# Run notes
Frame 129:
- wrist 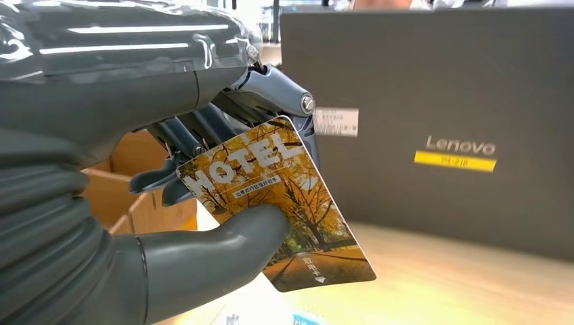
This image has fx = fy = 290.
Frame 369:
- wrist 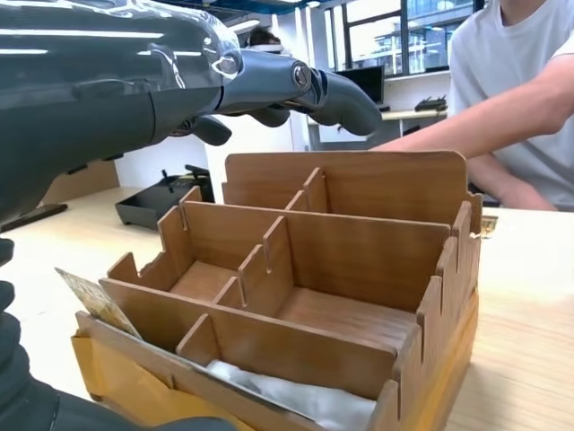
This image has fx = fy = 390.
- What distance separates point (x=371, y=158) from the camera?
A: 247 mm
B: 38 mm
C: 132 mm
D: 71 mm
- A
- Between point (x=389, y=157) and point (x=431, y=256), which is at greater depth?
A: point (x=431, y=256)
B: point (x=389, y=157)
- B
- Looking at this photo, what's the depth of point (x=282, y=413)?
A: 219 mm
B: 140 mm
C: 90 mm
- B
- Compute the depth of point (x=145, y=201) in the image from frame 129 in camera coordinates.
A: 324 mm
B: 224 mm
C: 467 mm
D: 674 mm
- B
